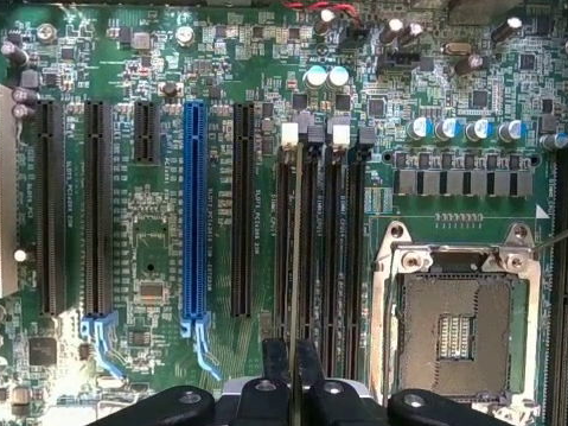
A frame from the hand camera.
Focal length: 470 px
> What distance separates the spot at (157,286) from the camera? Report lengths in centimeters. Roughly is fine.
20 centimeters
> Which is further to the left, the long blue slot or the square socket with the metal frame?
The long blue slot is to the left of the square socket.
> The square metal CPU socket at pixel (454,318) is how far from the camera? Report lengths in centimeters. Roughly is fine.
21 centimeters
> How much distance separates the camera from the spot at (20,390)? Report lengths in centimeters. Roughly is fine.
19 centimeters
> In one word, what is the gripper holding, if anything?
Strip
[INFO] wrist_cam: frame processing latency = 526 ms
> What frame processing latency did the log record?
526 ms
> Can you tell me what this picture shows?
A black gripper holds a thin strip over a green computer motherboard with several long slots and a square CPU socket.
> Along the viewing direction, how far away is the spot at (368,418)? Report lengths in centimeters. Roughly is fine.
10 centimeters
